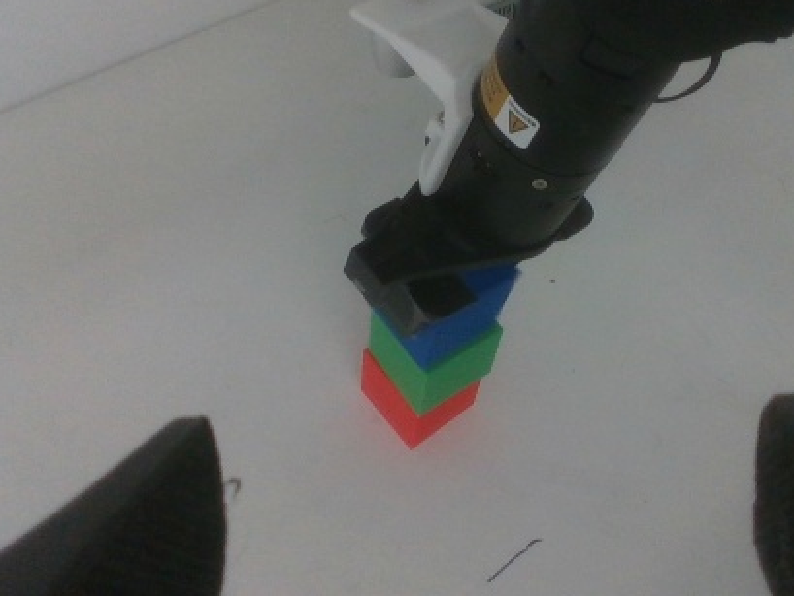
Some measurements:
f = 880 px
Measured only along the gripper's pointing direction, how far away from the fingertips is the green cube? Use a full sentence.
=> Projected onto the approach axis, the distance from the fingertips to the green cube comes to 0.290 m.
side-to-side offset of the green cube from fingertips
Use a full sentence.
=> Taken left-right from the claw, the green cube is located 0.022 m left.
